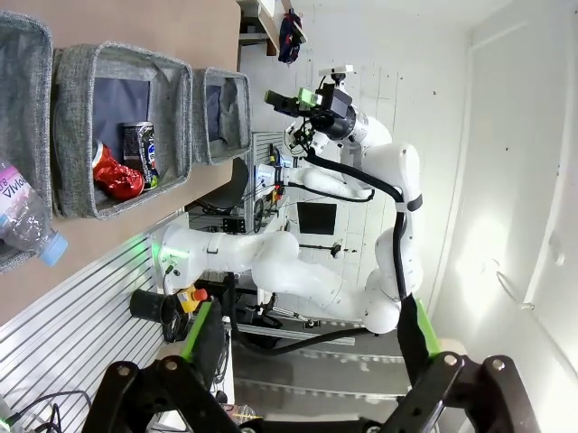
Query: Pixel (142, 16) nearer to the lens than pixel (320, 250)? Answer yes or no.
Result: yes
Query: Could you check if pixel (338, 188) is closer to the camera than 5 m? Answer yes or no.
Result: yes
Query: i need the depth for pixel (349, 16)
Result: 3.08 m
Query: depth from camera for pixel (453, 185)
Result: 3.53 m
